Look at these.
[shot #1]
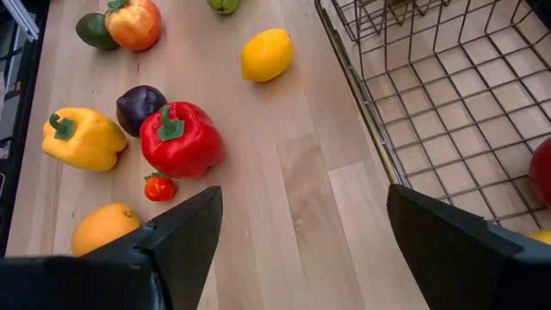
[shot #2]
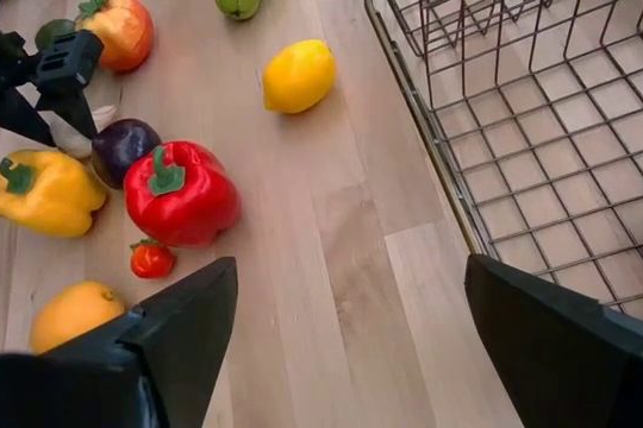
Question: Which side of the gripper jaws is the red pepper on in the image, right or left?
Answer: Left.

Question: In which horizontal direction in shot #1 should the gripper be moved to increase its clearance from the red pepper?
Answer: Right.

